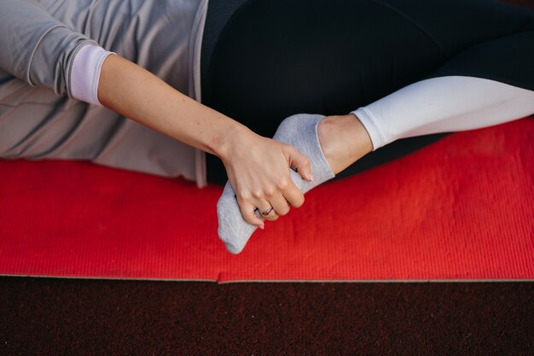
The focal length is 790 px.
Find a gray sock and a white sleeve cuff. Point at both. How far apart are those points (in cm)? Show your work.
Gray sock: at (285, 134), depth ≈ 109.8 cm
White sleeve cuff: at (87, 73), depth ≈ 103.5 cm
Difference in the image plane ≈ 27.1 cm
Depth difference = 109.8 - 103.5 = 6.3 cm
Total distance = sqrt(difference in the image plane^2 + depth difference^2) = sqrt(27.1^2 + 6.3^2) = 27.8 cm
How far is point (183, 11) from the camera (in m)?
1.126
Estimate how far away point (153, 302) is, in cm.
123.3
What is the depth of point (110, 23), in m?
1.144
